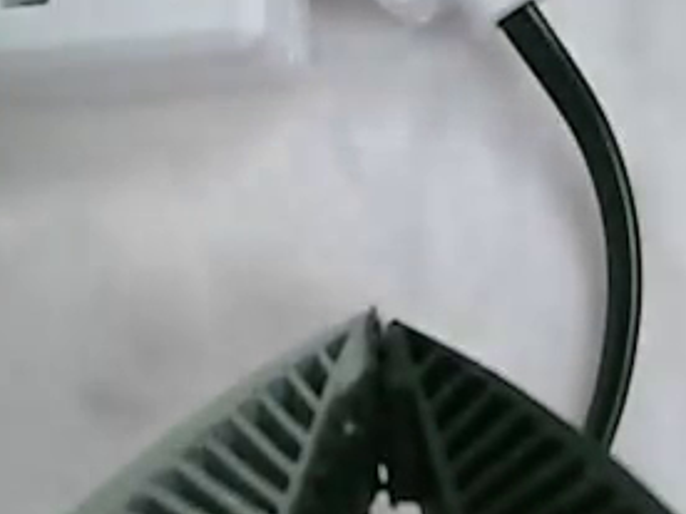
Find the depth of pixel (379, 299). Answer: It's roughly 147 mm from the lens.
Pixel (28, 425) closer than 340 mm to the lens? Answer: Yep.
Distance between pixel (520, 100) and pixel (28, 425) please Answer: I get 79 mm.
Estimate depth: pixel (324, 33). Answer: It's about 153 mm away.
